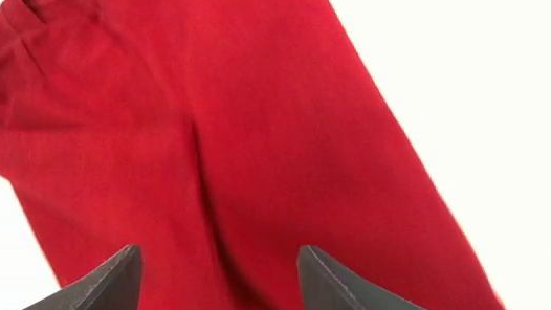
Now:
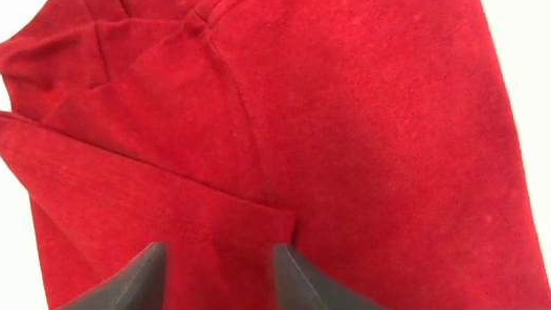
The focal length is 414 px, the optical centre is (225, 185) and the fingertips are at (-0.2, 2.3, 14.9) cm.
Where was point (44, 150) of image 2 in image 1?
[12, 146]
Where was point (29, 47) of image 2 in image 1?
out of view
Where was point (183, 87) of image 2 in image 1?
[98, 62]
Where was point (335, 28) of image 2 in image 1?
out of view
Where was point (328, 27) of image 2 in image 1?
out of view
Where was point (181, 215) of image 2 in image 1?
[121, 155]
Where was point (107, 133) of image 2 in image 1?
[53, 117]
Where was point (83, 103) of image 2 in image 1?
[29, 101]
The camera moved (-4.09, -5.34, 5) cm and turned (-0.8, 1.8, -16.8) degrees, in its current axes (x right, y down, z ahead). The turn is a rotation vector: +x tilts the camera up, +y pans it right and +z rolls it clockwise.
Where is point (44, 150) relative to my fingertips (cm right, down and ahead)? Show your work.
In image 1: (12, 146)
Lens distortion: small
Without the rotation = (12, 146) rotated by (0.8, -1.8, 16.8) degrees = (17, 77)
Shift in y = 77 - 150 = -73 px
Pixels from centre = 77 - 185 = -108 px
Depth = (focal length * move down - pixels from centre * move ahead) / shift = (414 * (-5.34) - (-108) * 5) / (-73) = (-2210.76 - (-540)) / (-73) = -1670.76 / (-73) = 22.9 cm
Right of the camera = (x - centre x) * depth / focal length = (44 - 225) * 22.9 / 414 = -10.0 cm
Down from the camera = (y - centre y) * depth / focal length = (150 - 185) * 22.9 / 414 = -1.9 cm
From the fingertips = (right, down, depth) - fingertips = (-10.0, -1.9, 22.9) - (-0.2, 2.3, 14.9) = (-9.8, -4.2, 8.0) cm
Between the fingers? no
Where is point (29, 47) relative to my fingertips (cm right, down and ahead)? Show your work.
In image 1: out of view, so can't triangulate
Depth by eye ~ 23.8 cm
Right of the camera = (x - centre x) * depth / focal length = (29 - 225) * 23.8 / 414 = -11.3 cm
Down from the camera = (y - centre y) * depth / focal length = (47 - 185) * 23.8 / 414 = -7.9 cm
From the fingertips = (right, down, depth) - fingertips = (-11.3, -7.9, 23.8) - (-0.2, 2.3, 14.9) = (-11.1, -10.2, 8.9) cm
Between the fingers? no
